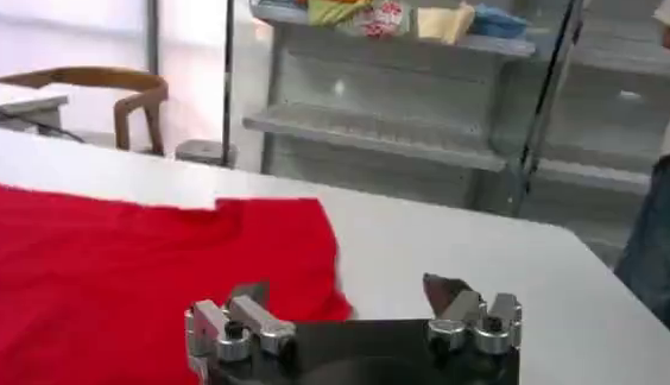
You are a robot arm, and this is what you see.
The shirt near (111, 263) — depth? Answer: Approximately 1.3 feet.
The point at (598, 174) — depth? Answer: Approximately 4.0 feet.
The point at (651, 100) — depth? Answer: Approximately 4.2 feet.
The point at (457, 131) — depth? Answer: Approximately 5.3 feet.
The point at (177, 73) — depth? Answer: Approximately 6.6 feet.
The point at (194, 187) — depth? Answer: Approximately 1.9 feet.
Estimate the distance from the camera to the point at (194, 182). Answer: Approximately 2.0 feet.
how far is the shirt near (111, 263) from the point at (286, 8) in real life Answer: Approximately 3.6 feet.
